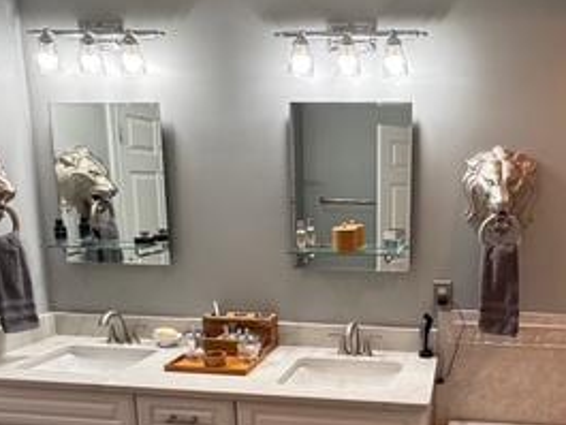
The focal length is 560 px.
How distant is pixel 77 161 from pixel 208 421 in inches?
53.1

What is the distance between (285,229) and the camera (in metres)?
2.53

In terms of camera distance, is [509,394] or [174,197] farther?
[174,197]

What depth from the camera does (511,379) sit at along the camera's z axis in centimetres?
218

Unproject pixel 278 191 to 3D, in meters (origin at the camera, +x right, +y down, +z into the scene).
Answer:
(0.01, -0.08, 2.54)

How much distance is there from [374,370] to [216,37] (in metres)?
1.54

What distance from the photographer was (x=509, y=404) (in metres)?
2.18

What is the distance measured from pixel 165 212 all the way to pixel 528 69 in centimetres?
165

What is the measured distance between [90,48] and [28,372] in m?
1.35

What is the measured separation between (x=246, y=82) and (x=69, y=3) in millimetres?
822

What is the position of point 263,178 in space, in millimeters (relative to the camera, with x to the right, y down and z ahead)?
(-53, -129, 2552)

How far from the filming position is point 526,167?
2.10 meters

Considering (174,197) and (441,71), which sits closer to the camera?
(441,71)

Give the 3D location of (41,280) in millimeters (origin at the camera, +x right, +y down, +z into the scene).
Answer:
(-1066, 347, 2862)

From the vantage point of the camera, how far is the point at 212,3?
2.58 m

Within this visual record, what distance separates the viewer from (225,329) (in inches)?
98.3

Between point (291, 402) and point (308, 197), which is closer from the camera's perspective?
point (291, 402)

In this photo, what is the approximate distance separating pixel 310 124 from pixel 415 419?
1282mm

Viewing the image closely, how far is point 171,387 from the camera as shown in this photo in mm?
2118

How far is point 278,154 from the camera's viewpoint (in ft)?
8.28

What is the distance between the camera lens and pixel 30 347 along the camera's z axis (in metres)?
2.71
